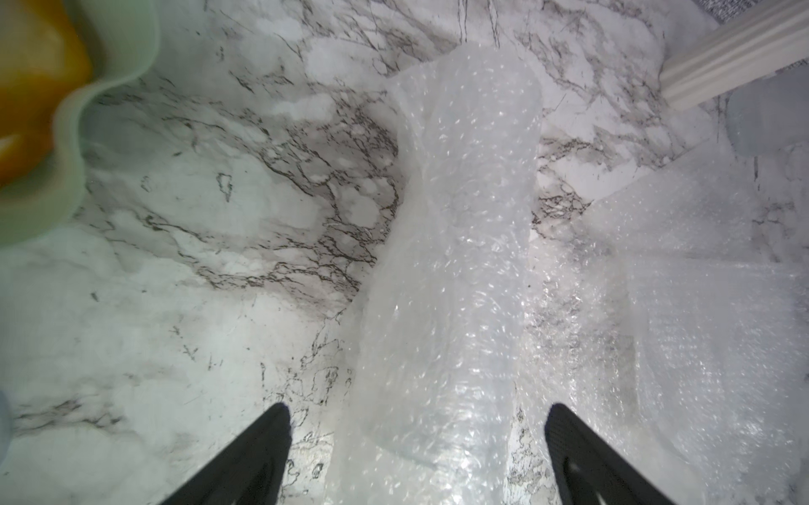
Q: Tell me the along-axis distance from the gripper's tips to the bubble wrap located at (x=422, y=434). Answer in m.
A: about 0.016 m
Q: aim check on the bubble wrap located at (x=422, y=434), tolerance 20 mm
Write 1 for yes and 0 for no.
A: 0
